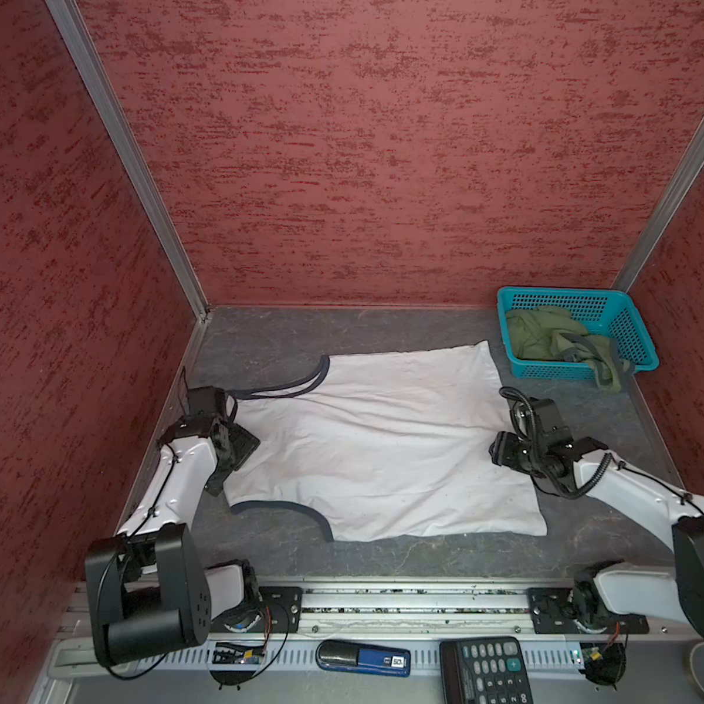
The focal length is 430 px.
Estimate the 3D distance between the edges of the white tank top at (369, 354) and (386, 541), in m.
0.466
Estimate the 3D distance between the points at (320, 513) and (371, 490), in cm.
11.5
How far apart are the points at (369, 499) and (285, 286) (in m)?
0.647
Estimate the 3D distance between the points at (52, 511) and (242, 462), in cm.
30.9
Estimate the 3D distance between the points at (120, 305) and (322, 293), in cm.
51.4
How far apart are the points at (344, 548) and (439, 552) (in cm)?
18.5
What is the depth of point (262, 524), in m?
0.855
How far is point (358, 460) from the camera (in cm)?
93.9
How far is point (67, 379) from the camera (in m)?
0.748
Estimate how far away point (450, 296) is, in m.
1.243
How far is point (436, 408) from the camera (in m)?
1.030
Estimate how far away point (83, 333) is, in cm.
78.8
